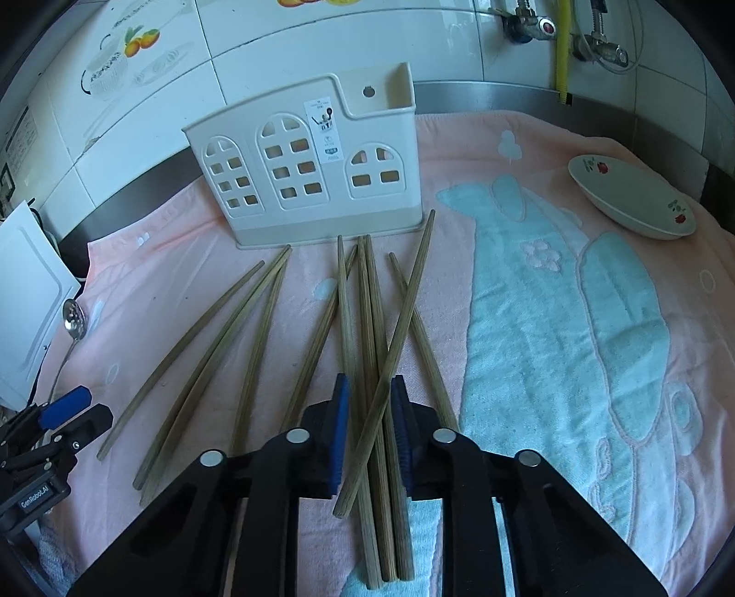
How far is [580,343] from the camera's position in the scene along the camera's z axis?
0.452 ft

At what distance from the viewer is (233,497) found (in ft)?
0.20

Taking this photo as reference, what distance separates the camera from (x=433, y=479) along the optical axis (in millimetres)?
67

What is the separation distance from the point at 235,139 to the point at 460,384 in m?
0.23

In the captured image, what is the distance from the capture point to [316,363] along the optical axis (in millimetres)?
165

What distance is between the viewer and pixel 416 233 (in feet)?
0.76

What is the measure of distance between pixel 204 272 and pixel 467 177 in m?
0.31

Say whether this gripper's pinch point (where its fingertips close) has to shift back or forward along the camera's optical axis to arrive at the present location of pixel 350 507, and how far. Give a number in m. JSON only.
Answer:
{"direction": "back", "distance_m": 0.024}

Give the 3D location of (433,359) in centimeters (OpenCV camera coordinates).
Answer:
(3.6, 2.6, 15.0)

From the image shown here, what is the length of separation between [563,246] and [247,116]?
27.4cm

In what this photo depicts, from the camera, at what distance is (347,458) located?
12.6cm

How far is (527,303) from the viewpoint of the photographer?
0.544 ft

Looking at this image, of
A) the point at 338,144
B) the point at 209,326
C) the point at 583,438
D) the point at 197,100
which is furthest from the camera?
the point at 197,100

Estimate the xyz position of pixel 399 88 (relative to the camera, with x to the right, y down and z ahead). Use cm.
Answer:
(2.7, -18.2, 17.5)

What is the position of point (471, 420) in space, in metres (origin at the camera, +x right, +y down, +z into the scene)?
(0.052, 0.054, 0.127)

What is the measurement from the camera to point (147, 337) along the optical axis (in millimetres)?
211

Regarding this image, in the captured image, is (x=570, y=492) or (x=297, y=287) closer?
(x=570, y=492)

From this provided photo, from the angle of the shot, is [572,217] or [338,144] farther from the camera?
[572,217]

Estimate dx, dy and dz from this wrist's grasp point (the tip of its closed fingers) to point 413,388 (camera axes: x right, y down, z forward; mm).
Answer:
(23, 4, 16)

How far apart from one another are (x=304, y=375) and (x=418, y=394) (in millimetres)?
66

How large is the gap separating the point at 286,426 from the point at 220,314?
12.1 centimetres

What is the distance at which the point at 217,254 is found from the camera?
0.28 metres

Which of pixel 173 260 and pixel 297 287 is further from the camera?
pixel 173 260

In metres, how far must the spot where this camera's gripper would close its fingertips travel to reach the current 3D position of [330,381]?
0.04

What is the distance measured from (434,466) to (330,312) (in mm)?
134

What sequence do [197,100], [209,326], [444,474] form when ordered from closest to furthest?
[444,474] < [209,326] < [197,100]

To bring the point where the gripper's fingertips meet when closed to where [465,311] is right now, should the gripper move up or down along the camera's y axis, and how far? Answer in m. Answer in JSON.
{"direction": "up", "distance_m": 0.037}
